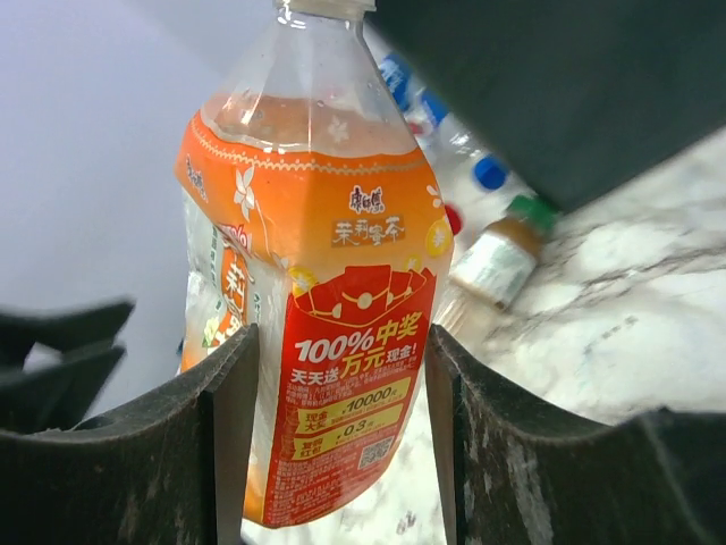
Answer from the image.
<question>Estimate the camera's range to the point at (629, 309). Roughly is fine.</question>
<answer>The depth is 31 cm.</answer>
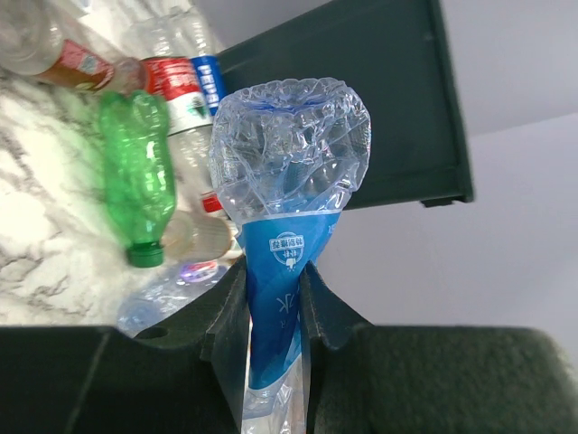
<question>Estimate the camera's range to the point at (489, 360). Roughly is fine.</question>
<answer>The depth is 3 cm.</answer>
